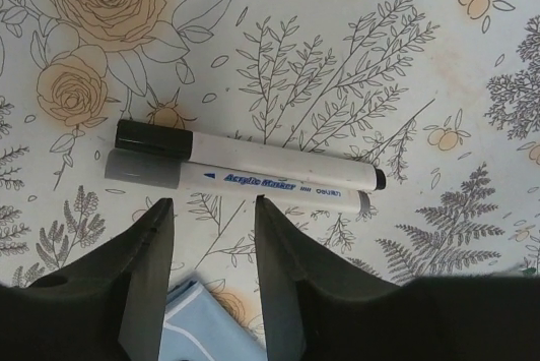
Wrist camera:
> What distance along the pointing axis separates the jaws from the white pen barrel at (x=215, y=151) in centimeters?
2.6
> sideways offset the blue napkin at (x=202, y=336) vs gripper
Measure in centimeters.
left by 0.7
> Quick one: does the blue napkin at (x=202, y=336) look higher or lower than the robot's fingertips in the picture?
lower
